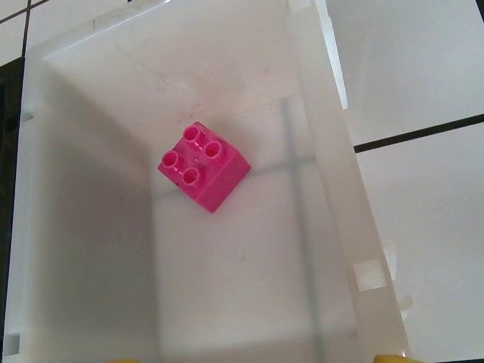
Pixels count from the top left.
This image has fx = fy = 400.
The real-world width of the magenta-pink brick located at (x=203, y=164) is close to 3.6 centimetres.
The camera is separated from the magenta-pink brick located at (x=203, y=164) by 19.1 centimetres.
